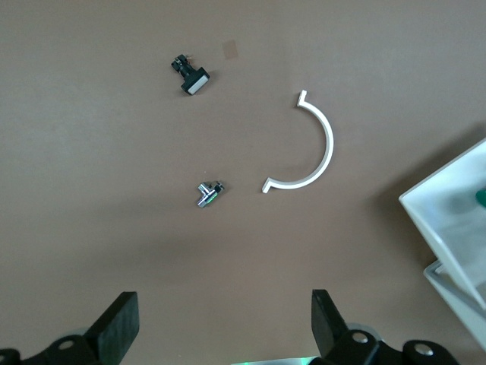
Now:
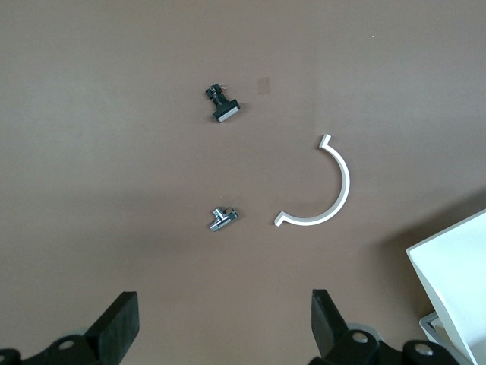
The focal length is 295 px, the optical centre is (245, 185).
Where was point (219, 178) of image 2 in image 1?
[199, 152]
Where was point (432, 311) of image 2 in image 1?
[435, 259]
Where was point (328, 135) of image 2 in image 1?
[304, 91]
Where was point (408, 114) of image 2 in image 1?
[386, 57]
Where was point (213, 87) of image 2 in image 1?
[178, 59]
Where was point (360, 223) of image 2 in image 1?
[350, 178]
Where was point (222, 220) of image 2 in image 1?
[208, 194]
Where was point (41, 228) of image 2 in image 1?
[32, 228]
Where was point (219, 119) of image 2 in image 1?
[189, 91]
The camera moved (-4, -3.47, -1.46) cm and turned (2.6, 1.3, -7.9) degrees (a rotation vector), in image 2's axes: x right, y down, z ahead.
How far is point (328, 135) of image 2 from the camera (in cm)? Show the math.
In image 1: (304, 91)
Lens distortion: small
Without the rotation = (304, 91) rotated by (-2.6, -1.3, 7.9) degrees = (308, 114)
Shift in y = 114 - 135 = -21 px
Pixels from centre = 114 - 185 = -71 px
Depth = (focal length × move down - pixels from centre × move ahead) / shift = (295 × (-3.47) - (-71) × (-1.46)) / (-21) = (-1023.65 - 103.66) / (-21) = -1127.31 / (-21) = 53.7 cm
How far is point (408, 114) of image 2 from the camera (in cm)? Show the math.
In image 1: (386, 57)
Lens distortion: small
Without the rotation = (386, 57) rotated by (-2.6, -1.3, 7.9) degrees = (390, 93)
Shift in y = 93 - 114 = -21 px
Pixels from centre = 93 - 185 = -92 px
Depth = (focal length × move down - pixels from centre × move ahead) / shift = (295 × (-3.47) - (-92) × (-1.46)) / (-21) = (-1023.65 - 134.32) / (-21) = -1157.97 / (-21) = 55.1 cm
